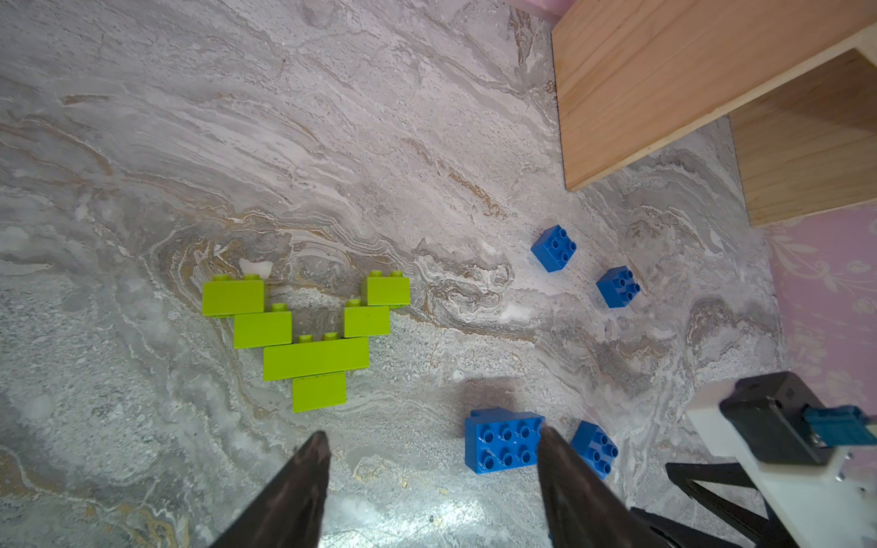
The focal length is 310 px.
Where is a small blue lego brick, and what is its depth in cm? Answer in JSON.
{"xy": [552, 248], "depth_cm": 30.1}
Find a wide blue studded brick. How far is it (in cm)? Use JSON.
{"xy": [504, 434], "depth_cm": 23.0}
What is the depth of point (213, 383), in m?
0.202
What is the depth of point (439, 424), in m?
0.254
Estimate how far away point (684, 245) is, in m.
0.423
